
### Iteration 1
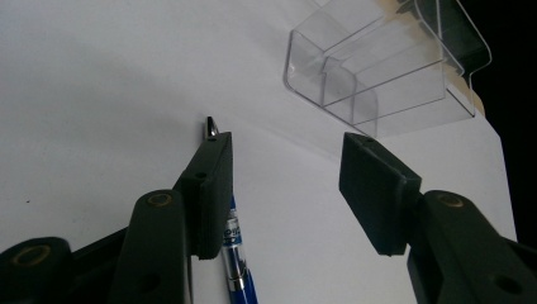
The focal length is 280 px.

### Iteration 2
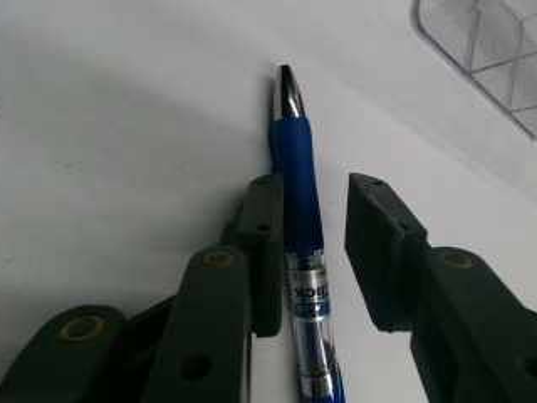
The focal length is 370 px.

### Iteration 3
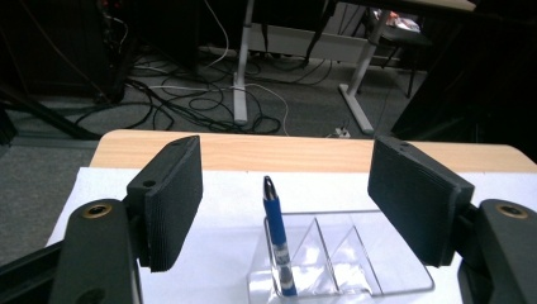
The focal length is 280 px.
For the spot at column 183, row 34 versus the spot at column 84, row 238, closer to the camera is the spot at column 84, row 238.
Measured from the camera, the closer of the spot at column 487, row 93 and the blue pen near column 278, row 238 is the blue pen near column 278, row 238.
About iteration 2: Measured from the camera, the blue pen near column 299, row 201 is 0.095 m away.
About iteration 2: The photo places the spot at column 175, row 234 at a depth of 0.097 m.
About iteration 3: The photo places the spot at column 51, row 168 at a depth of 1.039 m.
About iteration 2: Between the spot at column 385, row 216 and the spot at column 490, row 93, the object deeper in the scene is the spot at column 490, row 93.
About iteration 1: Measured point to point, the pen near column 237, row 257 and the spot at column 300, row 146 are 0.098 m apart.
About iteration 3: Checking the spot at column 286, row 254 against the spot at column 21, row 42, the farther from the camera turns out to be the spot at column 21, row 42.
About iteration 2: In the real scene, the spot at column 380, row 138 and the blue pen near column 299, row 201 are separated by 0.060 m, point to point.
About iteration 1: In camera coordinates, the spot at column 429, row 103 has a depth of 0.202 m.
